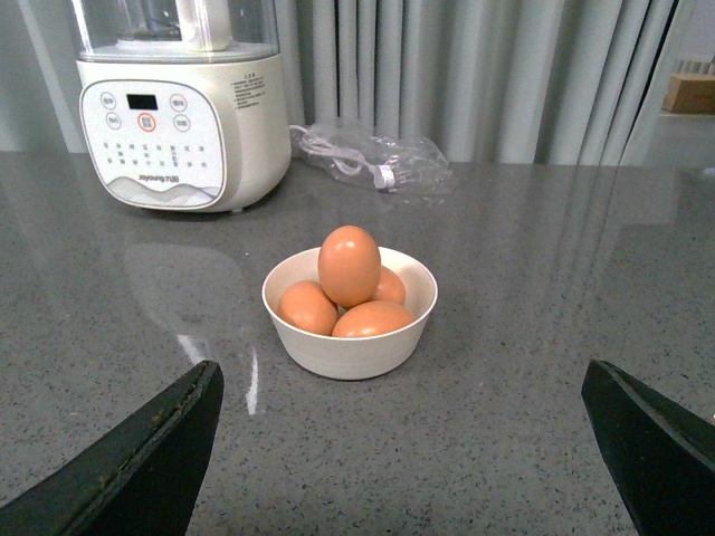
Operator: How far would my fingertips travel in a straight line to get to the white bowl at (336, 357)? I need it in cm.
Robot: Roughly 17.0 centimetres.
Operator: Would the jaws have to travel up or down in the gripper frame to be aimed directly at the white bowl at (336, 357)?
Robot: Down.
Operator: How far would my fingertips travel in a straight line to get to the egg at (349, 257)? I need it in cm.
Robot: Roughly 18.2 centimetres.
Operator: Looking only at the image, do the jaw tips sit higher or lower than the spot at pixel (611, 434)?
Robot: Higher.
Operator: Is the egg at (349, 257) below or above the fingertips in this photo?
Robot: Above.
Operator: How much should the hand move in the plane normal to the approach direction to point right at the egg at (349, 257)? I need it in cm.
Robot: Left: 1.4 centimetres, then down: 6.1 centimetres.
